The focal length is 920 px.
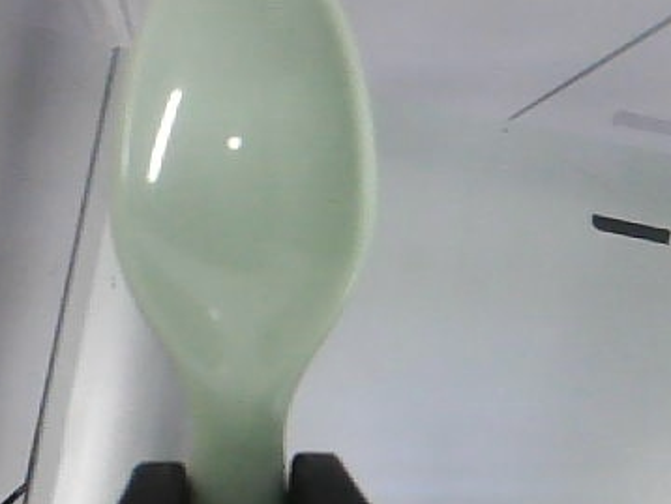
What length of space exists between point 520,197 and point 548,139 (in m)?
0.090

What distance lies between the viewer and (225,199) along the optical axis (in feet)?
0.406

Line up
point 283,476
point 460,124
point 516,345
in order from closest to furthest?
point 283,476, point 460,124, point 516,345

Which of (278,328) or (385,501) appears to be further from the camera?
(385,501)

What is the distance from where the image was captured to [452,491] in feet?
3.659

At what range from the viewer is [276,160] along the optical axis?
0.410 ft

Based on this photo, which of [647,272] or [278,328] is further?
[647,272]

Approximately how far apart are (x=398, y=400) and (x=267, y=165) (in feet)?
3.279

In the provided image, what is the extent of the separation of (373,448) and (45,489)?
1.230ft

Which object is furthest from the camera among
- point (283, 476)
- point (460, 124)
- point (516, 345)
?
point (516, 345)

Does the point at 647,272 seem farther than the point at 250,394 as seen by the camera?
Yes

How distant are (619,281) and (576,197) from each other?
119 mm

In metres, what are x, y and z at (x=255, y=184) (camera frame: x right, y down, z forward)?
(-0.011, -0.009, 0.124)

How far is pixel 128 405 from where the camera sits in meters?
1.015

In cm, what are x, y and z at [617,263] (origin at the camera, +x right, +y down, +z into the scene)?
(33.9, 1.5, 117.9)

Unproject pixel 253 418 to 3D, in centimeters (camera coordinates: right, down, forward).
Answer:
(-1.0, 2.2, 11.9)

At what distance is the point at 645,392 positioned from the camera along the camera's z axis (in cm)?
118.0

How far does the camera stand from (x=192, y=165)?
123 mm

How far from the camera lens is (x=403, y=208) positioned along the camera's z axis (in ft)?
3.623

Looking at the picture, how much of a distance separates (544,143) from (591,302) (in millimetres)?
224

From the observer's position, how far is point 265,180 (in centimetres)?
12.5

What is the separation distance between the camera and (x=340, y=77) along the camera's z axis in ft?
0.427
